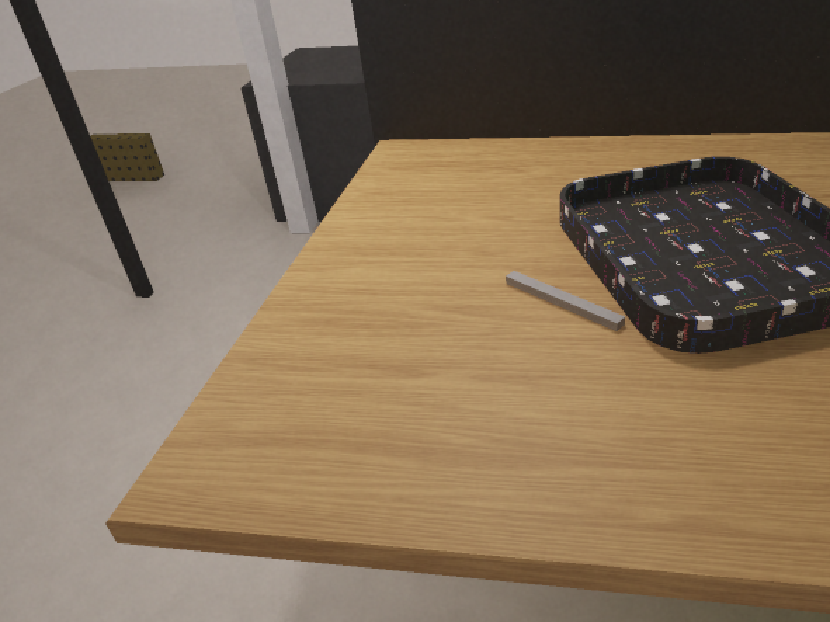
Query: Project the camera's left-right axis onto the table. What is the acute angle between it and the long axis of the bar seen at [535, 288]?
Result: 48°
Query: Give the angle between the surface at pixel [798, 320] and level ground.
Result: 90°
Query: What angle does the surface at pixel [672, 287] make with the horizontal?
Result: 0°
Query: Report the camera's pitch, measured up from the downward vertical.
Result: 56°
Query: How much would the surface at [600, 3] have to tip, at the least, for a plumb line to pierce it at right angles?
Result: 90°
